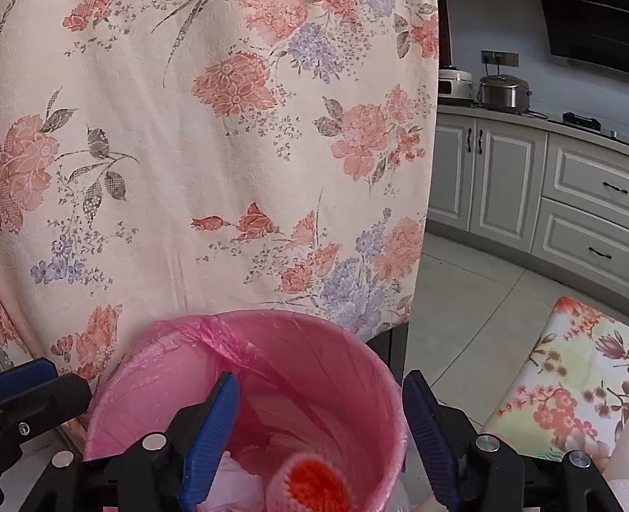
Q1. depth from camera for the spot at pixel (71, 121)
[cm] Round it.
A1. 21 cm.

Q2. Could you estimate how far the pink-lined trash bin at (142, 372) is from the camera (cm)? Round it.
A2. 25 cm.

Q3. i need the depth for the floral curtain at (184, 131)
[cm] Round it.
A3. 29 cm.

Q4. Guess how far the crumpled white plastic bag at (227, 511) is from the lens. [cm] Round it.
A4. 22 cm.

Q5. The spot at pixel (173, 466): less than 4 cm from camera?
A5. No.

